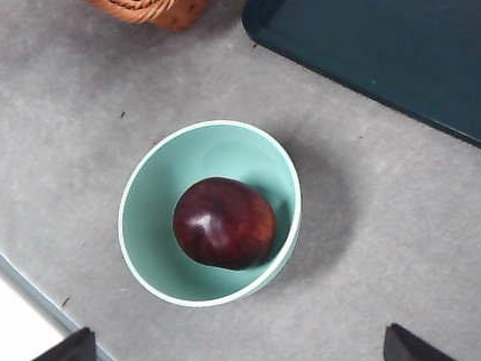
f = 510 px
Q1. Keeping the dark tray near (x=473, y=40) where it is, which way must the teal bowl near (x=237, y=151) be moved to reach it, right or left?
A1. right

Q2. The dark maroon plum is the destination. Which way should the dark tray near (x=473, y=40) be pushed: left or right?
A2. left

Q3. For the dark tray near (x=473, y=40) to reach the teal bowl near (x=237, y=151), which vertical direction in the image does it need to move?
A3. down

Q4. In the image, to move the teal bowl near (x=237, y=151) to the dark maroon plum, is the direction down or up?
A4. down

